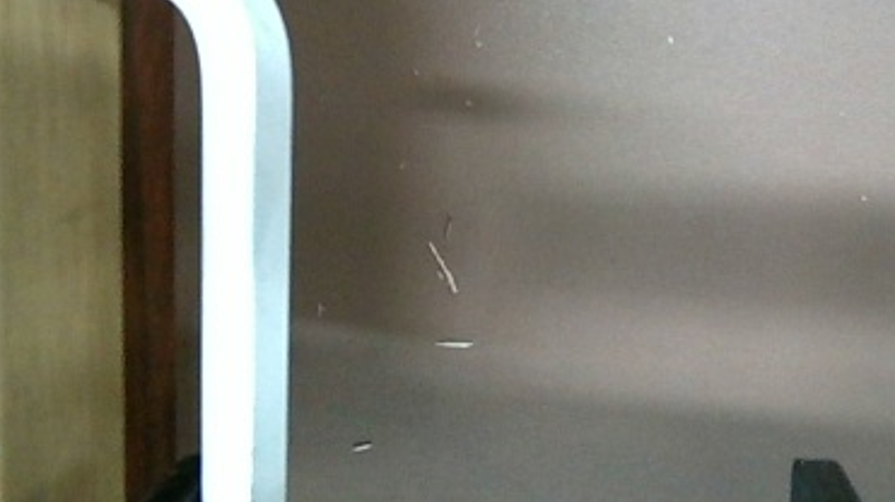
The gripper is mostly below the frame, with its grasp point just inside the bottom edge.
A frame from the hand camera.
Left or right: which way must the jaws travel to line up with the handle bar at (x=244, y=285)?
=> left
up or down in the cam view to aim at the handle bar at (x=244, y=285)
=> up
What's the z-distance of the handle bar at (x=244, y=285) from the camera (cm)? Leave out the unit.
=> 12.3
